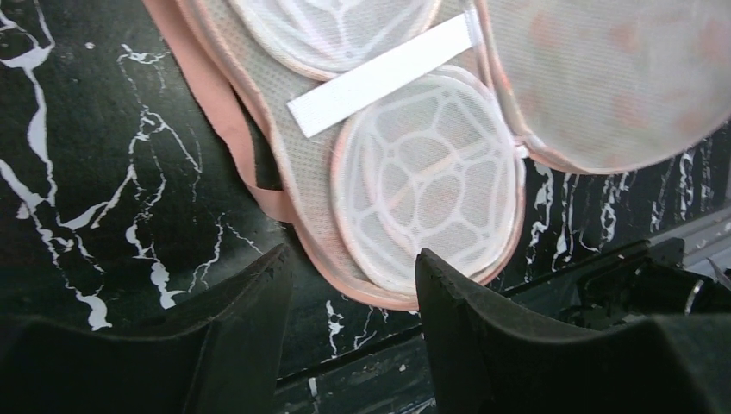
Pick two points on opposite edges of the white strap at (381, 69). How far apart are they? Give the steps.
Physical span ≈ 2.2 cm
Opposite edges: (375, 57), (392, 91)
Span in the image = √((392 − 375)² + (91 − 57)²) = 38 px
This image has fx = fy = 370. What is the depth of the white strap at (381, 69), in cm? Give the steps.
Depth = focal length × physical span ÷ span in the image = 370 × 2.2 ÷ 38 = 21.4 cm
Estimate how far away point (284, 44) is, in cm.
19.1
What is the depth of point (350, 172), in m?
0.23
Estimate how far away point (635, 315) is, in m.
0.42
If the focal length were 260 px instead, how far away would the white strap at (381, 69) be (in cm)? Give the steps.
Depth = focal length × physical span ÷ span in the image = 260 × 2.2 ÷ 38 = 15.1 cm
